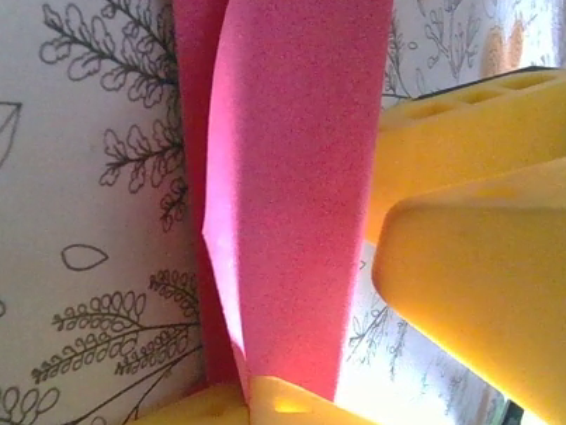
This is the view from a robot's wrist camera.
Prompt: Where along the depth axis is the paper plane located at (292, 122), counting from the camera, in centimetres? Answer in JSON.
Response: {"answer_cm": 8.9}

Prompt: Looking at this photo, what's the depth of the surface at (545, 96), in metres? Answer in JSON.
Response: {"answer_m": 0.118}

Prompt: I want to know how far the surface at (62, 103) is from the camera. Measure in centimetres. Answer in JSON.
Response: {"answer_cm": 6.1}

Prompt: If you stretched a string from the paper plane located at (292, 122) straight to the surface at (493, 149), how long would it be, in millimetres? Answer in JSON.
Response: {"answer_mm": 52}

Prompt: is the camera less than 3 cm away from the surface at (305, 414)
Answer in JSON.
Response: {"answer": false}

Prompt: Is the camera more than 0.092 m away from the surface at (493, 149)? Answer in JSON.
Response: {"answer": true}

